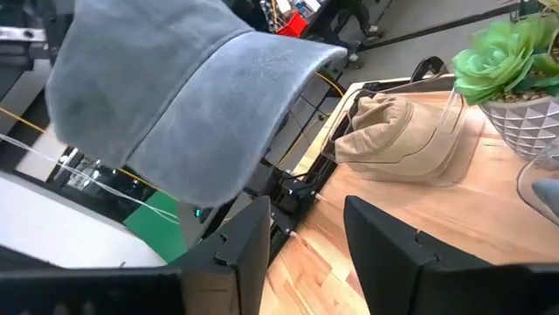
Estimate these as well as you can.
Which of the gripper's sides, right or left, faces away from the plant at (507, 69) from the wrist camera's view?
=> left
Is the horizontal gap from the cloth at (396, 148) to the left edge bigger than half the image width?
=> yes
